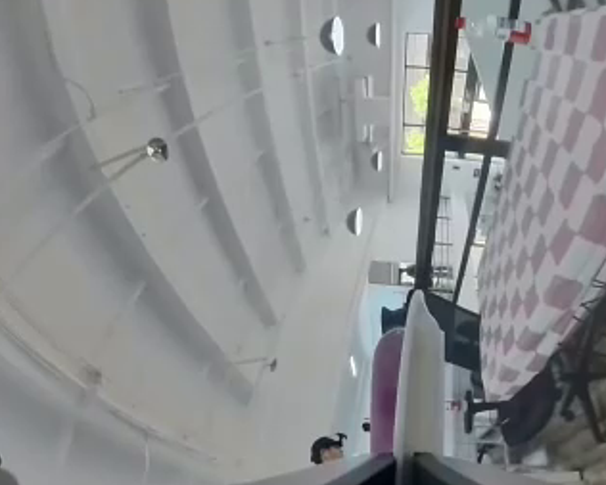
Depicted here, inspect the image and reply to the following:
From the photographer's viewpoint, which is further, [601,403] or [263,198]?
[263,198]

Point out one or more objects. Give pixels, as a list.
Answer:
- eggplant [386, 384]

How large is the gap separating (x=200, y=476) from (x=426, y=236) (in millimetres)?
3995

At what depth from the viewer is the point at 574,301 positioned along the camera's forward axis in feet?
1.391

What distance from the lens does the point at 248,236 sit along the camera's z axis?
15.860 ft

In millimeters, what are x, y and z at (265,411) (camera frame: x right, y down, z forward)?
(-715, 2508, 4147)

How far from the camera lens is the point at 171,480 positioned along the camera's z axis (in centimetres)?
274.7

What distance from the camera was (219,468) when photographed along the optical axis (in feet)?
11.338

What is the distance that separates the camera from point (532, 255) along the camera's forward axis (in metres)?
0.580

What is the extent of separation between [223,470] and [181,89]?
4876 mm

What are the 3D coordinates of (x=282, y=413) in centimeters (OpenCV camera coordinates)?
(-44.6, 252.4, 407.2)

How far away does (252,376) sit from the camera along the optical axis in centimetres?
461.8

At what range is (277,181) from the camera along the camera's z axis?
5.342m

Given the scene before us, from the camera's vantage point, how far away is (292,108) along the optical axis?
17.824 feet

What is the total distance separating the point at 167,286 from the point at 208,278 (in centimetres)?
87.7

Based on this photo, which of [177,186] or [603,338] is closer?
[603,338]

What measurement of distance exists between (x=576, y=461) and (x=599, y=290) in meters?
1.056

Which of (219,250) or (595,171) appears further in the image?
(219,250)
